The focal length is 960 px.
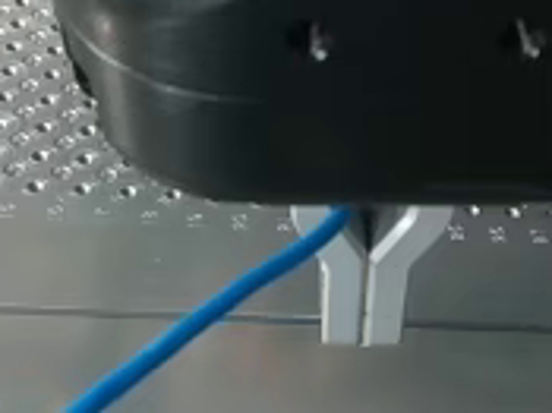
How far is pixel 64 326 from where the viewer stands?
1.212ft

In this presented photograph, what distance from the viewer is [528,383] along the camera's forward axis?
380mm

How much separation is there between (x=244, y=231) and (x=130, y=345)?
8.0cm

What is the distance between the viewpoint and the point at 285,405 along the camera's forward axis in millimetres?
357

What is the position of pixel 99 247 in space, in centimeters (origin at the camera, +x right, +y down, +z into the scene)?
(-7.4, 1.7, 40.1)

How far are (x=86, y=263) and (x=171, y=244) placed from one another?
1.45 inches

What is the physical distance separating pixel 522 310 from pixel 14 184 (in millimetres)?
227

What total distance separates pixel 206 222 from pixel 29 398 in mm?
115

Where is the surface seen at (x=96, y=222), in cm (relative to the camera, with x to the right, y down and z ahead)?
(-7.7, 0.7, 41.1)

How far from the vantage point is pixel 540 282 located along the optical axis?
1.386ft

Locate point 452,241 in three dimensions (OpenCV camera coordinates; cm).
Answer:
(8.0, 1.6, 43.4)

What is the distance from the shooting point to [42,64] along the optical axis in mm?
484

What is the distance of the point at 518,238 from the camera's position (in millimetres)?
440

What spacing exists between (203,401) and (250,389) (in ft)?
0.06

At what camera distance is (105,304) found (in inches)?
14.98

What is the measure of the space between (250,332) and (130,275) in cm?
5.5

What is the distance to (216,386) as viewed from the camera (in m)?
0.36

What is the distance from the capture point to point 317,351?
0.38 meters
